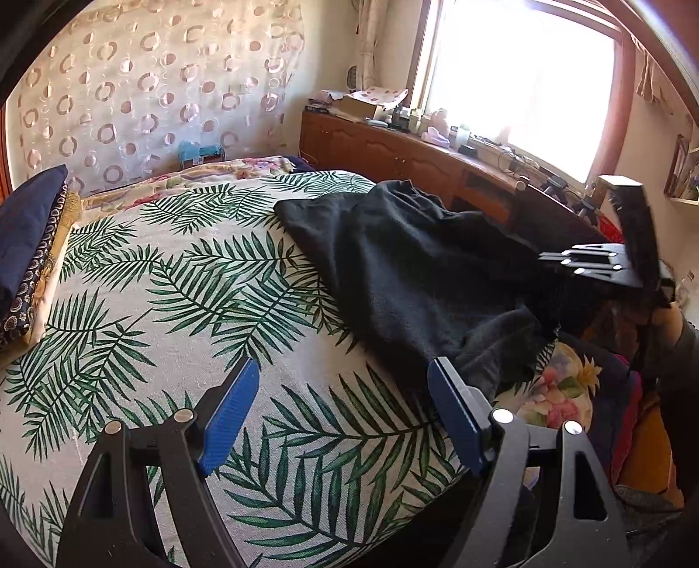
What distance separates the spot at pixel (359, 167) from the wooden sideboard at pixel (393, 153)?
31.3 cm

What distance separates the spot at pixel (208, 255) from the spot at pixel (394, 424)?
22.8 cm

What distance separates the spot at pixel (337, 414) from the spot at pixel (503, 202)?
129.9 cm

What distance separates the spot at pixel (369, 73) from the spot at pixel (485, 149)?
113.1 cm

Which one is closer to the lens, the spot at pixel (359, 167) or the wooden sideboard at pixel (393, 153), in this image?
the wooden sideboard at pixel (393, 153)

Give the depth of the spot at pixel (369, 73) relative to the camera.
161.0 cm

What's the distance to the spot at pixel (394, 424) from the camera position?
15.9 cm

